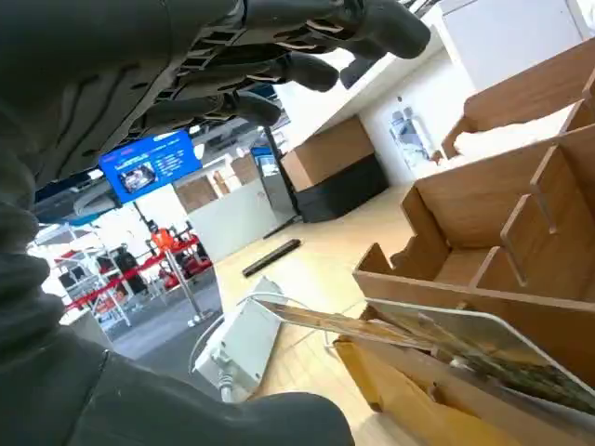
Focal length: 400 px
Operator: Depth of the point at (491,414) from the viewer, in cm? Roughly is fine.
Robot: 12 centimetres
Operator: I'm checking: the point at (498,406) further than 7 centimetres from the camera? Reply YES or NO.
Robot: YES
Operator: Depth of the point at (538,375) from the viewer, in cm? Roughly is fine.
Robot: 9 centimetres
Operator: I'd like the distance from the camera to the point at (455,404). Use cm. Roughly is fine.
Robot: 14 centimetres
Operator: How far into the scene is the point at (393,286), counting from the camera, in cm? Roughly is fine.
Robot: 19 centimetres
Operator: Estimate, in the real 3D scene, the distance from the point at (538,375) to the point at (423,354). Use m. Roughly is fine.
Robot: 0.06 metres
